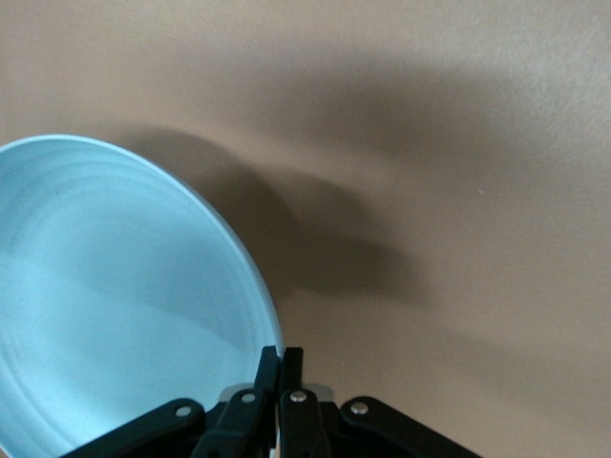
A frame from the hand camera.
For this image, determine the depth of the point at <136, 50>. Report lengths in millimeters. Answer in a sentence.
From the viewpoint of this photo, the point at <136, 50> is 216 millimetres away.
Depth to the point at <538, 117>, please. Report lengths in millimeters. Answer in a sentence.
The distance from the camera to the point at <538, 117> is 157 millimetres.
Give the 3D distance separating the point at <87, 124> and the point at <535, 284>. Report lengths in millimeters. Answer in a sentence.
The vector from the point at <87, 124> to the point at <535, 284> has a length of 287 millimetres.
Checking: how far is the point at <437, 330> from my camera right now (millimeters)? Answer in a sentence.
The point at <437, 330> has a depth from the camera of 206 millimetres.
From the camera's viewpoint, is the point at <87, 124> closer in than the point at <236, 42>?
No.
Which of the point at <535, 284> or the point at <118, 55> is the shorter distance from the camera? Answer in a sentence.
In the depth comparison of the point at <535, 284> and the point at <118, 55>, the closer one is the point at <535, 284>.
